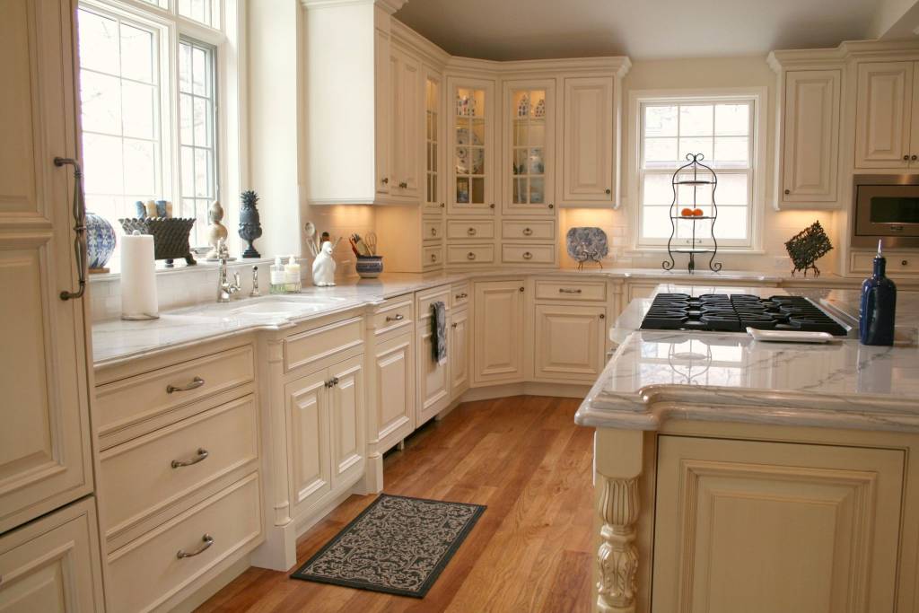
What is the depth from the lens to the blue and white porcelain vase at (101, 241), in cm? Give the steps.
Edges: (95, 213), (98, 270)
True span across the view ≈ 20.8 cm
Apparent span = sqrt((98 - 95)^2 + (270 - 213)^2) = 57 px
Focal length ≈ 800 px
Distance = focal length * true span / apparent span = 800 * 20.8 / 57 = 291.9 cm
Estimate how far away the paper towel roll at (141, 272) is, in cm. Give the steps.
Edges: (135, 234), (140, 320)
True span across the view ≈ 31.2 cm
Apparent span = sqrt((140 - 135)^2 + (320 - 234)^2) = 86 px
Distance = focal length * true span / apparent span = 800 * 31.2 / 86 = 290.2 cm
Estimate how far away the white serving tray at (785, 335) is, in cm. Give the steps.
Edges: (748, 334), (835, 339)
True span across the view ≈ 24.3 cm
Apparent span = sqrt((835 - 748)^2 + (339 - 334)^2) = 87 px
Distance = focal length * true span / apparent span = 800 * 24.3 / 87 = 223.4 cm
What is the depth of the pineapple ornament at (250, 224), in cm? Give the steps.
Edges: (250, 190), (250, 258)
True span across the view ≈ 34.0 cm
Apparent span = 258 - 190 = 68 px
Distance = focal length * true span / apparent span = 800 * 34.0 / 68 = 400.0 cm
